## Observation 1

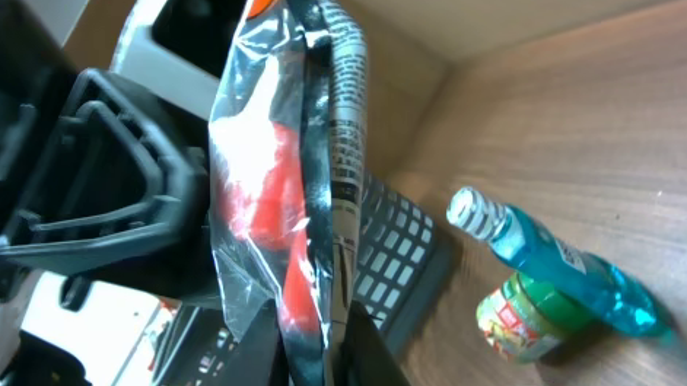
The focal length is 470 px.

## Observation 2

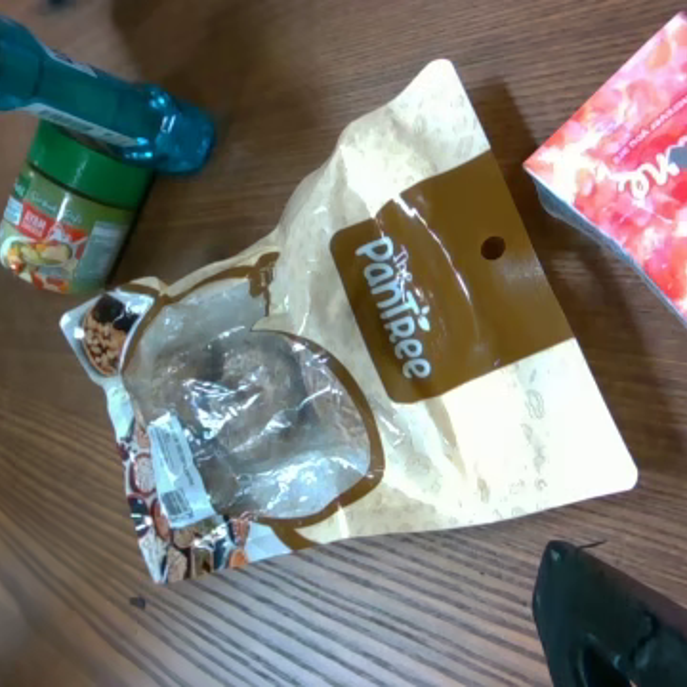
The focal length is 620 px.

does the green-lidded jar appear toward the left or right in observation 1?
right

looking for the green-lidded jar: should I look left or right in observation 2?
left

